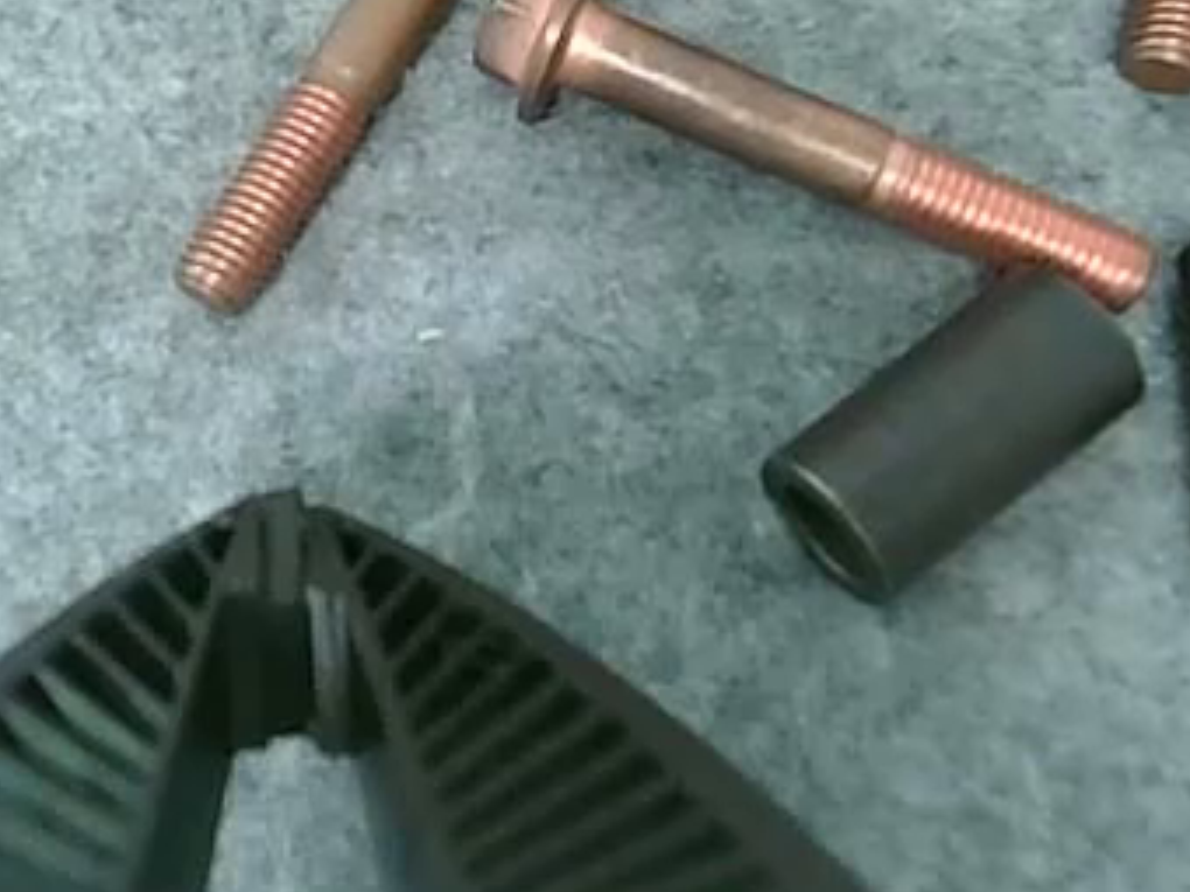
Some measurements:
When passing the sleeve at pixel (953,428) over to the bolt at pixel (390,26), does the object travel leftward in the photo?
yes

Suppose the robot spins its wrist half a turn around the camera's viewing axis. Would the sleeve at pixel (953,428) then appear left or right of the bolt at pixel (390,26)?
left

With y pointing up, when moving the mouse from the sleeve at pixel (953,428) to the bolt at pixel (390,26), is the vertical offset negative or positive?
positive

